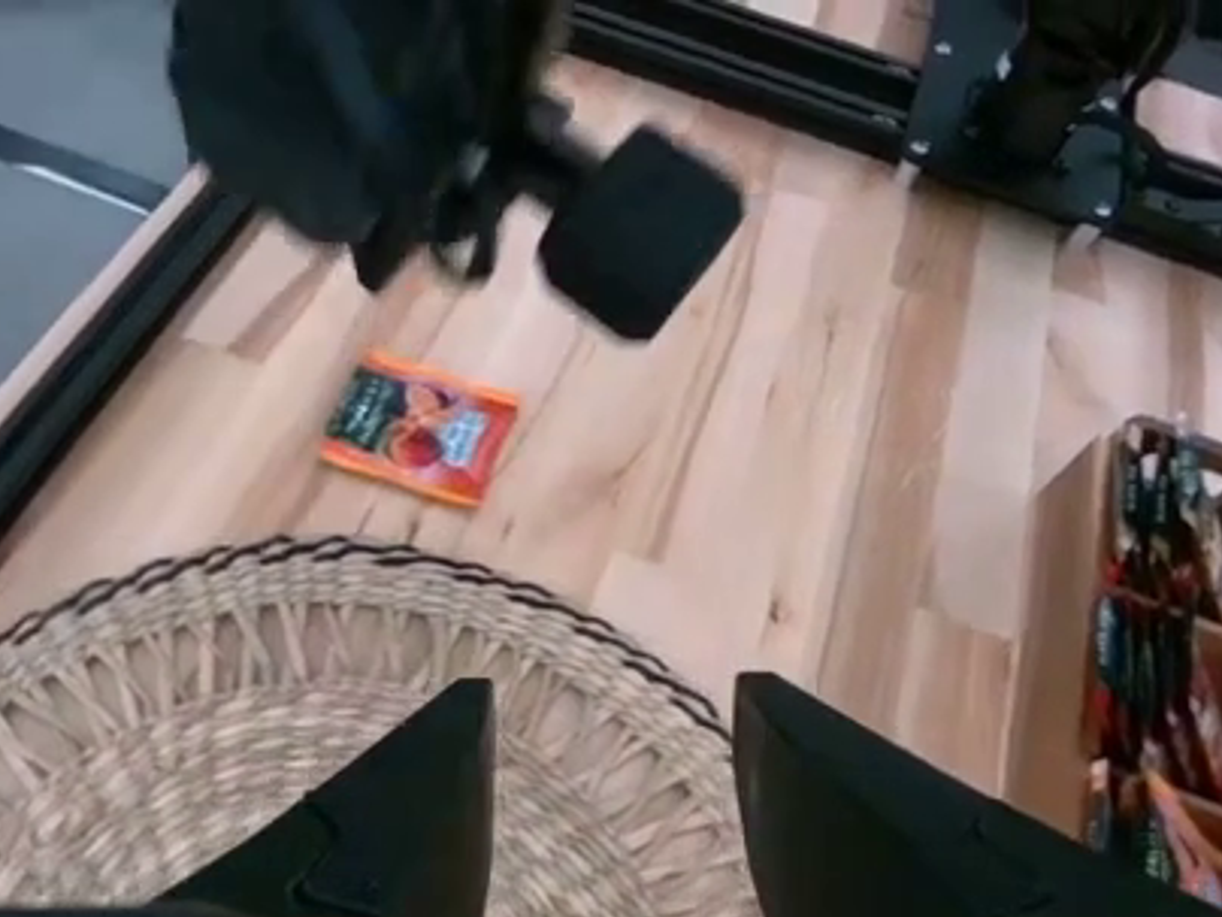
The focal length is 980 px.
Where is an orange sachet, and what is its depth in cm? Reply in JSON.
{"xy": [421, 425], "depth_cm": 43.7}
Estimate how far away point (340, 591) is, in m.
0.389
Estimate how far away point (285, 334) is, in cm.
45.8
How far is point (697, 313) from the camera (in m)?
0.499
